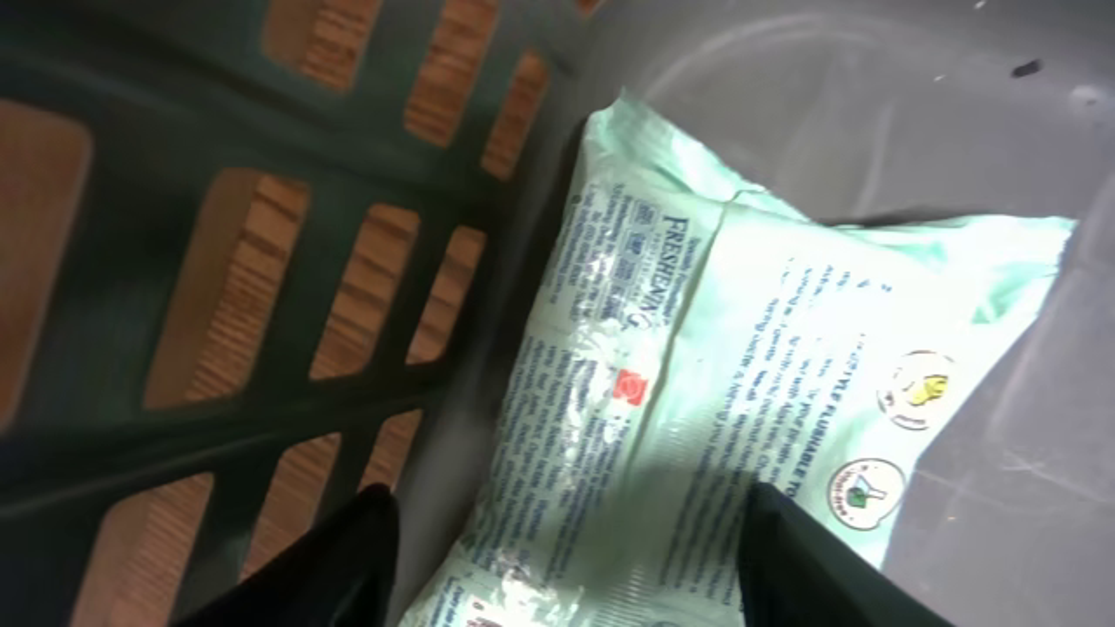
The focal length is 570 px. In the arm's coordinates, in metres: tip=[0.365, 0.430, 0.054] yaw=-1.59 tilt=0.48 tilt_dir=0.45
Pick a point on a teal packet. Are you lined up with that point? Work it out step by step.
Teal packet: pixel (760, 345)
Spot straight below the gripper: (558, 509)
Offset right in the picture ≈ 0.033 m
Offset up in the picture ≈ 0.030 m
Picture right, in the arm's axes = (cos(yaw), sin(yaw)) = (cos(-1.59), sin(-1.59)) = (-0.019, -1.000)
Picture up, in the arm's axes = (-sin(yaw), cos(yaw)) = (1.000, -0.019)
Move = offset right × picture right + offset up × picture up = 0.033 × (-0.019, -1.000) + 0.030 × (1.000, -0.019) = (0.029, -0.034) m
New position = tip + move = (0.365, 0.430) + (0.029, -0.034) = (0.394, 0.396) m
Length of the move = √(0.029² + (-0.034)²) = 0.045 m
Lined up (within 0.02 m)? 0.045 ≥ 0.02, so no
